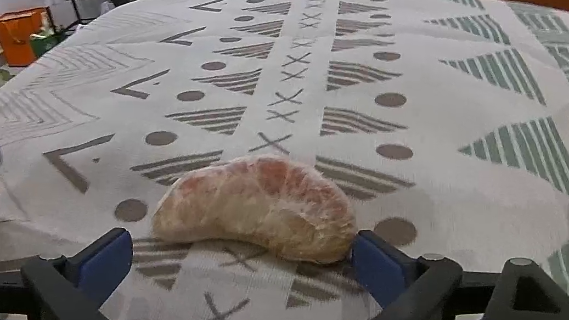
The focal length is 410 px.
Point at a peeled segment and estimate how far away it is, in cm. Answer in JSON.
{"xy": [277, 204], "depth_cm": 15.5}
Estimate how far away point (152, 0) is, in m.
0.47
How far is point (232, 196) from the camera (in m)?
0.16
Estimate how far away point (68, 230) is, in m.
0.19
